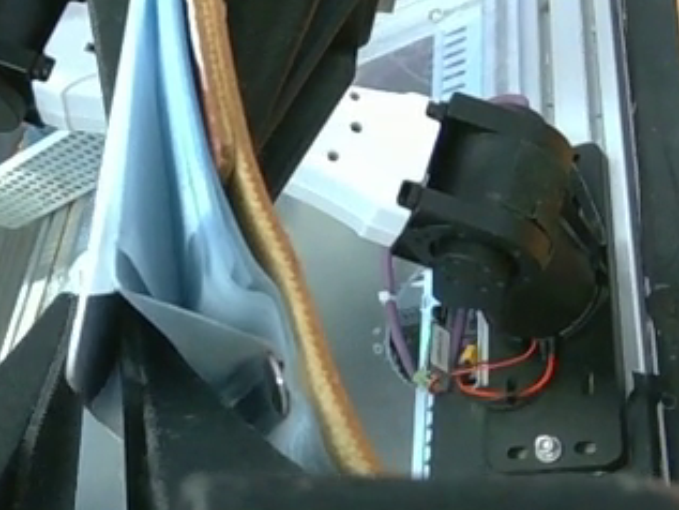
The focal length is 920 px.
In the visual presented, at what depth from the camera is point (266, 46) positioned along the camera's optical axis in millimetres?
148

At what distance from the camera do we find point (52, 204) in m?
0.925

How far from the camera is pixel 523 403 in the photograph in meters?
0.528

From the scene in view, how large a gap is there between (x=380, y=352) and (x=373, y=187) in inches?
7.46

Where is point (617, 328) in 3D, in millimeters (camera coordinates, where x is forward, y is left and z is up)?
(524, -140, -37)

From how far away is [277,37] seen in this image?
5.80 inches

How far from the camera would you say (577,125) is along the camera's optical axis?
613 mm

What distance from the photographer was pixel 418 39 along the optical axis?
0.736 meters

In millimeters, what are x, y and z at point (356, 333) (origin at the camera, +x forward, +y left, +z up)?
(626, -8, -51)

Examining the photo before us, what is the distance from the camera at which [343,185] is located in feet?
1.462

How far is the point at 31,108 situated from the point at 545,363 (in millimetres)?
304

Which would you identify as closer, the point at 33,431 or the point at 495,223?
the point at 33,431

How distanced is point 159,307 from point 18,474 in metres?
0.039

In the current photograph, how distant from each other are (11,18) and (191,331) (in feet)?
1.227

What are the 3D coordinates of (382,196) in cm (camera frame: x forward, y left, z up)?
(44.1, -1.8, 2.8)

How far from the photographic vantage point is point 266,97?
15.1cm

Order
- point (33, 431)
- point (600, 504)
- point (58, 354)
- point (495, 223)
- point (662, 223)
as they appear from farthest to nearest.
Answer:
point (662, 223), point (495, 223), point (58, 354), point (33, 431), point (600, 504)

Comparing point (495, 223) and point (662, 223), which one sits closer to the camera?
point (495, 223)

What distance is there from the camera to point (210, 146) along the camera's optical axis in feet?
0.370

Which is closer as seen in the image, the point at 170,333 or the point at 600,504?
the point at 600,504

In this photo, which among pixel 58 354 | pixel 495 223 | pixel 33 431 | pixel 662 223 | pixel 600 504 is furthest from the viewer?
pixel 662 223

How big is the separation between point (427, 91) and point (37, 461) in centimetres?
64.2

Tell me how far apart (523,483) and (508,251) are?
41.6cm
